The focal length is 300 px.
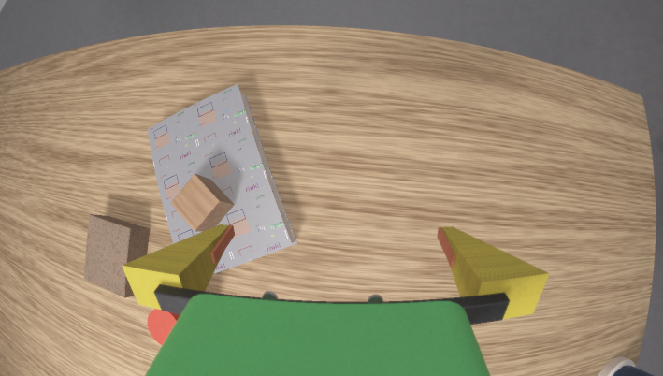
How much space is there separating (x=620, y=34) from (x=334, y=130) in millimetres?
2366

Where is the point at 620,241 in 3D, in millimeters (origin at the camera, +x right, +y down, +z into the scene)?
(389, 80, 276)

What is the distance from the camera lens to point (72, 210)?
32.7 cm

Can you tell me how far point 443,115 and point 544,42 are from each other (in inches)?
60.32

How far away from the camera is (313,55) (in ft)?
1.08

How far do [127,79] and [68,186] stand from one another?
17.9 cm

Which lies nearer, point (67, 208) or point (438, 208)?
point (438, 208)

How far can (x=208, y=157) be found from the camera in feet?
0.95

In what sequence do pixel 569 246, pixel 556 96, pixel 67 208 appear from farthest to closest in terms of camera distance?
1. pixel 67 208
2. pixel 556 96
3. pixel 569 246

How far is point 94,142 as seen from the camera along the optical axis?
1.105 feet

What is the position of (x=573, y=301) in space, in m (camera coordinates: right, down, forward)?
(0.294, 0.145, 0.273)

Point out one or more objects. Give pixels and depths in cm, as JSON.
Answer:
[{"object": "book", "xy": [230, 165], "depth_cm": 28.8}, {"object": "box", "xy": [113, 252], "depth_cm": 27.5}, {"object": "cube", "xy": [202, 203], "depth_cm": 24.8}]

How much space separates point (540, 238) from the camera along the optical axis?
0.943 ft

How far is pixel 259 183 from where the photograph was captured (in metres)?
0.28

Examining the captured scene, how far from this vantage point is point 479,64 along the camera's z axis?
318 millimetres

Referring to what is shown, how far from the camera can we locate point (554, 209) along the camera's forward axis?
29.0 centimetres

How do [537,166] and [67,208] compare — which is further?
[67,208]

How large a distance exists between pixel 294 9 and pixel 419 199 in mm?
1371
